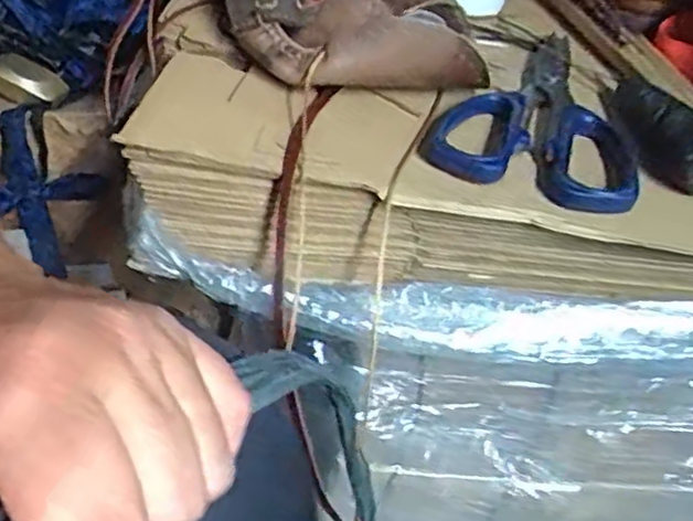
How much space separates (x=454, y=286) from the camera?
0.30 meters

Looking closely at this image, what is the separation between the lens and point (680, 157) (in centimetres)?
29.8

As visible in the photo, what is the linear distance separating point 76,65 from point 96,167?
0.09 m

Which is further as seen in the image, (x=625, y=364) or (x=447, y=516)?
(x=447, y=516)

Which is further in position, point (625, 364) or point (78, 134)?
point (78, 134)

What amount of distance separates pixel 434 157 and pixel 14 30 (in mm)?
375

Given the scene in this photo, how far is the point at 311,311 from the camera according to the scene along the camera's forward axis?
0.29 metres

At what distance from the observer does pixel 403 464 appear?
37.2cm

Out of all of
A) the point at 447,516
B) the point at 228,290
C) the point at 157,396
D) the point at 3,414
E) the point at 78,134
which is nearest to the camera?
the point at 3,414

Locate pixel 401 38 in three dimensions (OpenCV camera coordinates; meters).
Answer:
(0.024, -0.099, 0.315)

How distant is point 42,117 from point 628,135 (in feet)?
1.23

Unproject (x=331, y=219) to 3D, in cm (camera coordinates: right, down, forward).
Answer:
(-0.6, -1.8, 30.4)

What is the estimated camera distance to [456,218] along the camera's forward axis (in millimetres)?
294

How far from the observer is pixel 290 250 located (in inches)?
12.09

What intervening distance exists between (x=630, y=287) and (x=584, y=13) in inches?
8.28

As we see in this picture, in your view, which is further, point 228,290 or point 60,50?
point 60,50

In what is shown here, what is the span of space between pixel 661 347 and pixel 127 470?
9.11 inches

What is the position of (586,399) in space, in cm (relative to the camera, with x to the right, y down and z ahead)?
(10.6, 6.1, 31.2)

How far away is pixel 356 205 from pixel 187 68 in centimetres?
13.8

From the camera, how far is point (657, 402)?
1.002 ft

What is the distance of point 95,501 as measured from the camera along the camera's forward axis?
0.14m

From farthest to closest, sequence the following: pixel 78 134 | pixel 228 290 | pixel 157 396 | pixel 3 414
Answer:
pixel 78 134
pixel 228 290
pixel 157 396
pixel 3 414

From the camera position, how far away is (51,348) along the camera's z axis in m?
0.15
